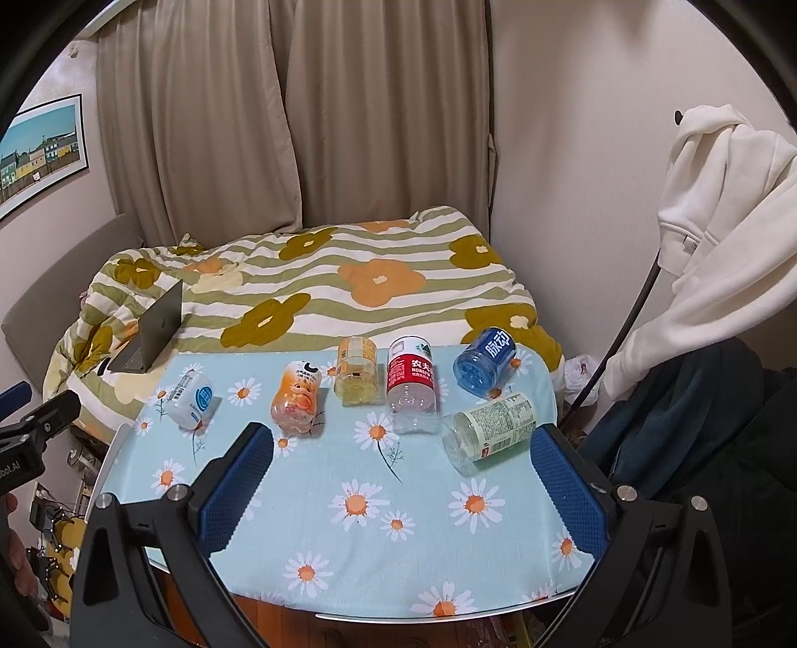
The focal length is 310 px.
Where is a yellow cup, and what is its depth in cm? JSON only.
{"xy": [355, 369], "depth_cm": 40.0}
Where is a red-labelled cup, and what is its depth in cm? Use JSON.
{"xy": [411, 384], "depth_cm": 37.3}
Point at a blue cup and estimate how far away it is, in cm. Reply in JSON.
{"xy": [482, 362], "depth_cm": 39.8}
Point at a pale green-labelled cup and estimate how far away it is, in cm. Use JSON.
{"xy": [490, 431], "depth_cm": 31.9}
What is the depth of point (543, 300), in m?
1.07
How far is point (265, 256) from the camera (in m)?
1.25
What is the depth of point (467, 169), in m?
1.39
